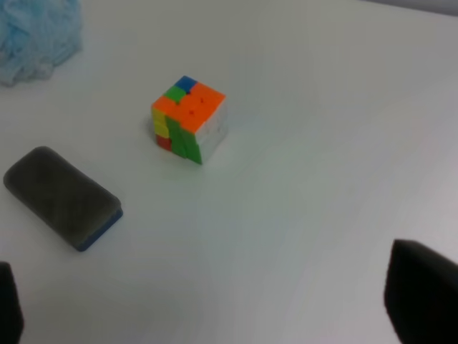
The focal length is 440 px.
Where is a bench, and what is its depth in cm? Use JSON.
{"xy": [322, 143], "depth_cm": 47.1}
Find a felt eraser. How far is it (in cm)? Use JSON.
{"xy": [61, 197], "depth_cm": 41.5}
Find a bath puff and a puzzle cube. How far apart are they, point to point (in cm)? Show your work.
Bath puff: at (38, 36), depth ≈ 49.6 cm
Puzzle cube: at (189, 119), depth ≈ 42.1 cm
Offset across the image ≈ 20.4 cm
Depth offset = 49.6 - 42.1 = 7.5 cm
Straight-line distance = sqrt(offset across the image^2 + depth offset^2) = sqrt(20.4^2 + 7.5^2) = 21.7 cm
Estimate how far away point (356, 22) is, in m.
0.581
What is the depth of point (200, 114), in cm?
42.4
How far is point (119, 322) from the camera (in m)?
0.369
